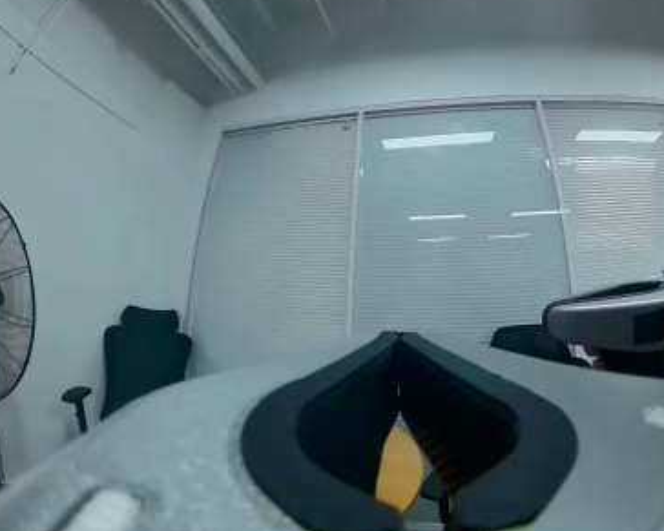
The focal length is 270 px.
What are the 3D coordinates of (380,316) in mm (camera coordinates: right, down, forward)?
(233, 258, 1375)

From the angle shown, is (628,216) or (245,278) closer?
(628,216)

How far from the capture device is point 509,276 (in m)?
1.15

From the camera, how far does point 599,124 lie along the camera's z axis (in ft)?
3.16

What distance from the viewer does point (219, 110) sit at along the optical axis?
77.53 inches

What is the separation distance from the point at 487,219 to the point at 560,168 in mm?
512

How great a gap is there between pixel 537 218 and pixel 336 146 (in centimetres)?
121.5

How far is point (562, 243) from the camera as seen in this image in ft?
3.45

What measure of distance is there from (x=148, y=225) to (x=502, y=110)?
2356 millimetres

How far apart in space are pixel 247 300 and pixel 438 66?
1879 mm

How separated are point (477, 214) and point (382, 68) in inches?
46.03

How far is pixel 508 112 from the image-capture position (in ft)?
3.89

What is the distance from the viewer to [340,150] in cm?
156.2

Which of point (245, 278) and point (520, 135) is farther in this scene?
point (245, 278)

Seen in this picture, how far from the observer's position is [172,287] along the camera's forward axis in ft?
6.09

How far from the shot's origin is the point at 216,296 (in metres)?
1.75

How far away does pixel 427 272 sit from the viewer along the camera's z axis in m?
1.30

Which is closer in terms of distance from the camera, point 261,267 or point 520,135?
point 520,135

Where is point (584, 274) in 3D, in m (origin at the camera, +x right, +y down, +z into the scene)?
(1.182, 0.110, 0.995)

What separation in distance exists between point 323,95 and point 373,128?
465mm

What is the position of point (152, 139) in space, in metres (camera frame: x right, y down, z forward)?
(-1.267, -0.780, 1.655)
